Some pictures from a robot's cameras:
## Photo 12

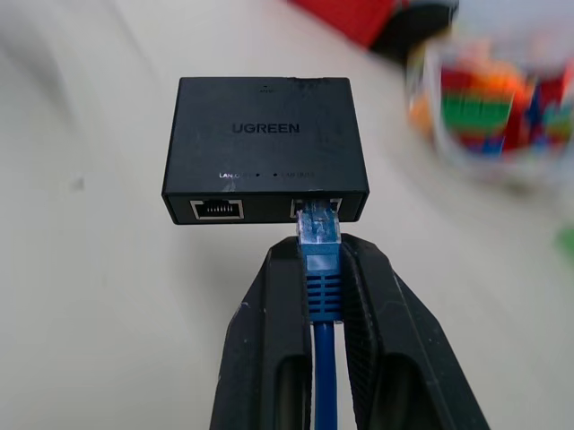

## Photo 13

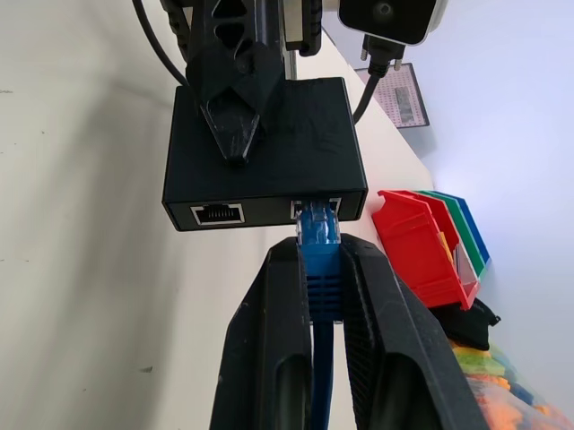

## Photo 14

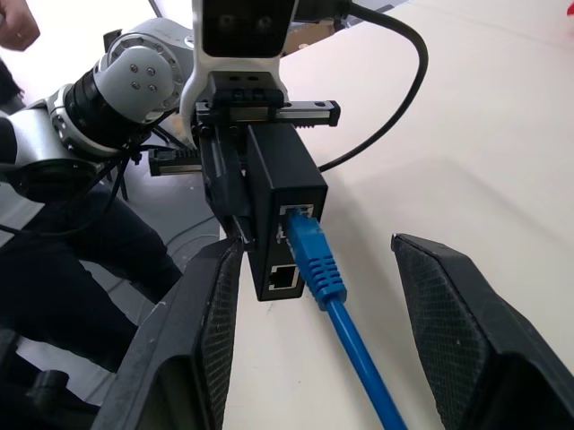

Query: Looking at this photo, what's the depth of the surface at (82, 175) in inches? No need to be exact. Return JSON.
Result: {"estimate_in": 12}
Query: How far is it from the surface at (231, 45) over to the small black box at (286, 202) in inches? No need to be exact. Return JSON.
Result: {"estimate_in": 3}
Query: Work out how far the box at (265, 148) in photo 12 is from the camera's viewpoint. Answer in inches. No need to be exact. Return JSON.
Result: {"estimate_in": 4}
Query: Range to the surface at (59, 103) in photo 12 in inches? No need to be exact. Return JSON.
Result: {"estimate_in": 8}
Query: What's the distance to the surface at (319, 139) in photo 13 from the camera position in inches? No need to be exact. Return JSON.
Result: {"estimate_in": 4}
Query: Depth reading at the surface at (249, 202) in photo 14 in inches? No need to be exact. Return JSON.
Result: {"estimate_in": 6}
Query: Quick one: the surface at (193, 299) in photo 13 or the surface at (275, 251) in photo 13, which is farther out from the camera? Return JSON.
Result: {"estimate": "surface at (193, 299) in photo 13"}
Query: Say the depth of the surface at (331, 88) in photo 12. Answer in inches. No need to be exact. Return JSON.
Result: {"estimate_in": 5}
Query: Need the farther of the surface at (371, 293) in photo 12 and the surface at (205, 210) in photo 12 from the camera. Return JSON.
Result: {"estimate": "surface at (205, 210) in photo 12"}
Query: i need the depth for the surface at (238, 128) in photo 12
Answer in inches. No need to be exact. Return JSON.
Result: {"estimate_in": 4}
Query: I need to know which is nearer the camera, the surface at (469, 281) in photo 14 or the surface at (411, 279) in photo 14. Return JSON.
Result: {"estimate": "surface at (469, 281) in photo 14"}
